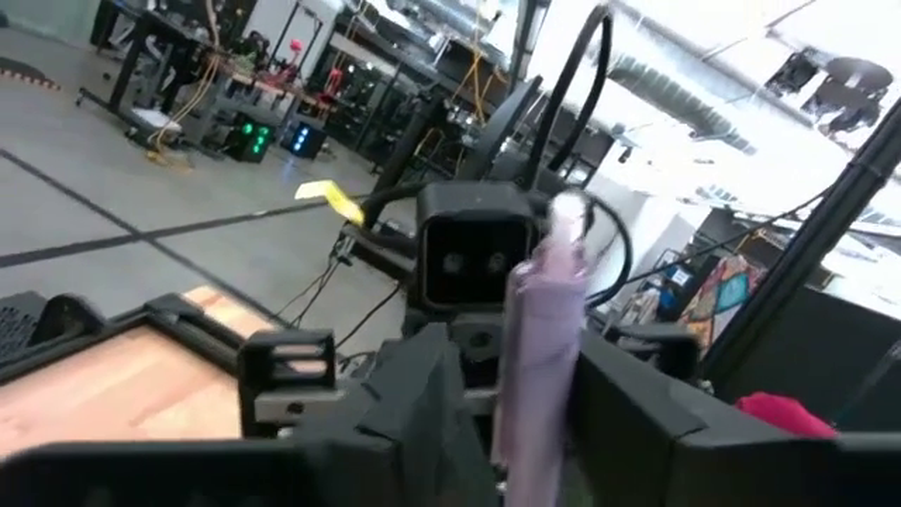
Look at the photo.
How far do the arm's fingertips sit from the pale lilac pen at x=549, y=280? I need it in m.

0.030 metres

